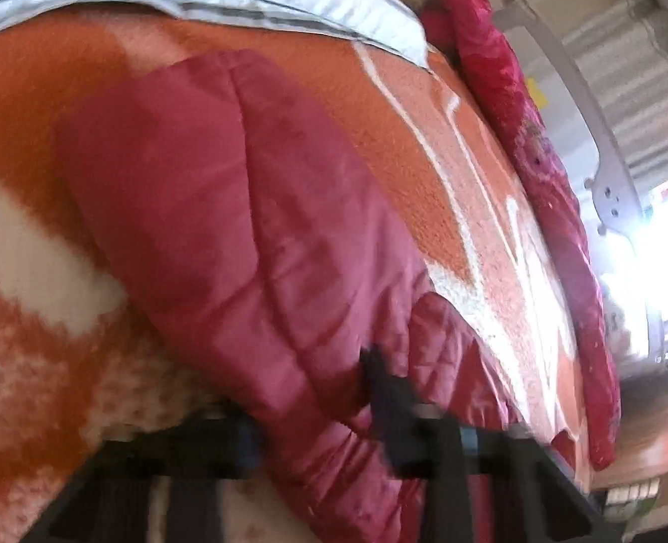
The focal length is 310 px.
**Of the coat @ (255,225) and point (229,42), which lies nearer to the camera?**
coat @ (255,225)

**Find the difference in distance from the camera, point (449,183) versus point (70,270). Answer in cm. Digits only.**
21.9

**Which is the more distant of point (421,187) and point (458,72)?**
point (458,72)

**Tell me the depth offset from point (525,334) to point (536,230). Answer in cm. Digits only.**
26.5

**What's the length of the vector from point (229,42) to the coat @ (255,225) in cm? Digits only.**
15.9

**Quick check: how far is point (449,183) from point (536,230) in cm? Digits only.**
46.7

**Roughly how far is point (421,187) from point (525,334) in the actual scene in cm? Digits only.**
24.7

